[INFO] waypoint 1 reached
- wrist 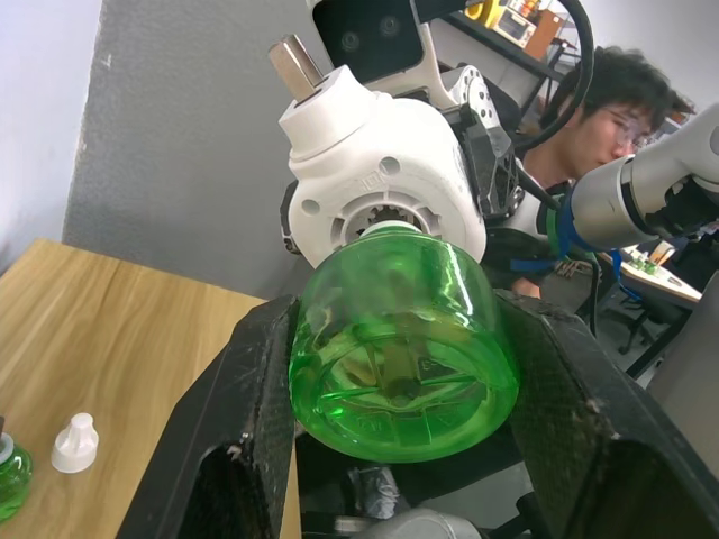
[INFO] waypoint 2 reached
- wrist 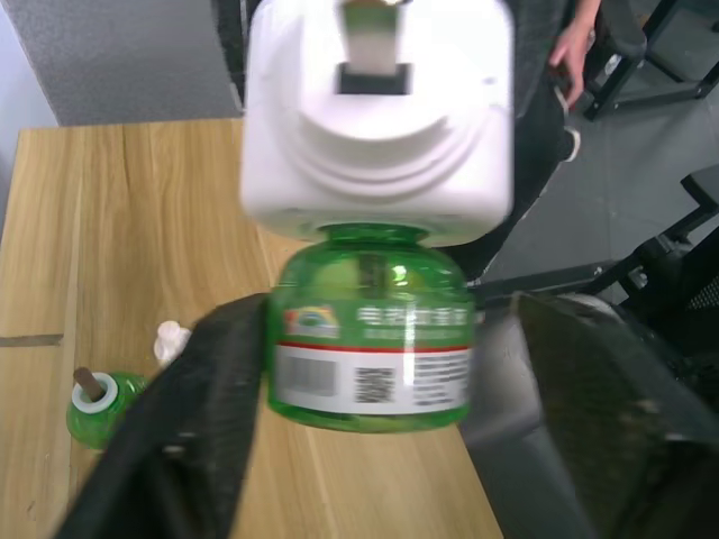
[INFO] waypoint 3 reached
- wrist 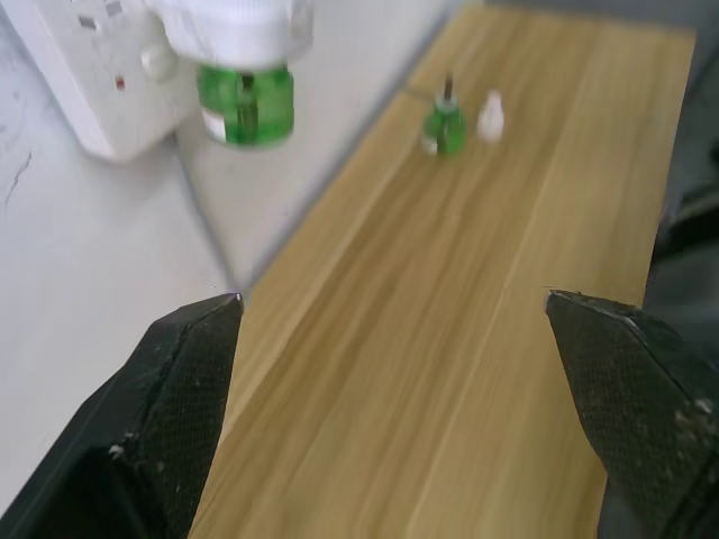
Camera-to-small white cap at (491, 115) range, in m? roughly 0.436 metres
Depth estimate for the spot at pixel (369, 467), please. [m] roughly 0.296 metres
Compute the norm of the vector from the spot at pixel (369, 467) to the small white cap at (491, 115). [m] roughly 0.342 metres
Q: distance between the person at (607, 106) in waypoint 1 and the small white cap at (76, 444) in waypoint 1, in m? roughly 0.927 metres
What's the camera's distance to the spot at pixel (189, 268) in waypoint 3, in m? roughly 0.310 metres
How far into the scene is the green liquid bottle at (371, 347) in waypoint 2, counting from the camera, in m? roughly 0.075 metres
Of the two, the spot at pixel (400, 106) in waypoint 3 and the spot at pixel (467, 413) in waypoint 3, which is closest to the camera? the spot at pixel (467, 413) in waypoint 3
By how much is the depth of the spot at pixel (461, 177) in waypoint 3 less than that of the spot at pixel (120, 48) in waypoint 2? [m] 0.129 metres
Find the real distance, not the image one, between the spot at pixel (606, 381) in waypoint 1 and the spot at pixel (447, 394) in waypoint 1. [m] roughly 0.031 metres
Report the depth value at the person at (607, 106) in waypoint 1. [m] roughly 0.807 metres
